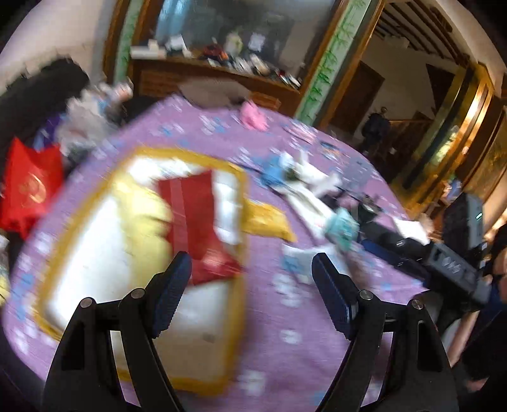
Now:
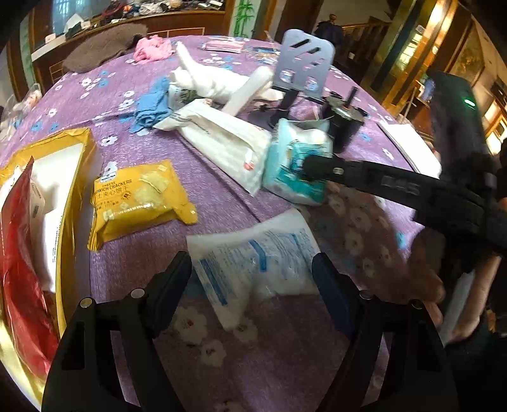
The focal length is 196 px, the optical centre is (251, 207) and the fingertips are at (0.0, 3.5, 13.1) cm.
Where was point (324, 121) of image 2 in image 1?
[356, 211]
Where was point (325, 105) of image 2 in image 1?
[359, 201]
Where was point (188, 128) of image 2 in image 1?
[293, 196]
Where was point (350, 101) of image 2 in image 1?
[375, 201]
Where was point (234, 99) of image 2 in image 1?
[319, 189]
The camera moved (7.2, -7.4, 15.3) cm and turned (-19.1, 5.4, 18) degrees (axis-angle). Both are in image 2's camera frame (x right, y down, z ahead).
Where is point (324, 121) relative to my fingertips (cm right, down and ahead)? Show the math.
In image 1: (356, 211)
Lens distortion: too large to triangulate
Depth ≈ 18.5 cm
Right of the camera ≈ 7.8 cm
Down from the camera ≈ -9.2 cm
Offset = (right, down, depth) − fingertips = (7.8, -9.2, 18.5) − (0.0, 3.5, 13.1) = (7.8, -12.7, 5.4) cm
Between the fingers? no
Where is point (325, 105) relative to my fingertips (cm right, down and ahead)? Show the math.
In image 1: (359, 201)
Lens distortion: too large to triangulate
Depth ≈ 19.0 cm
Right of the camera ≈ 8.5 cm
Down from the camera ≈ -11.7 cm
Offset = (right, down, depth) − fingertips = (8.5, -11.7, 19.0) − (0.0, 3.5, 13.1) = (8.5, -15.2, 5.9) cm
Between the fingers? no
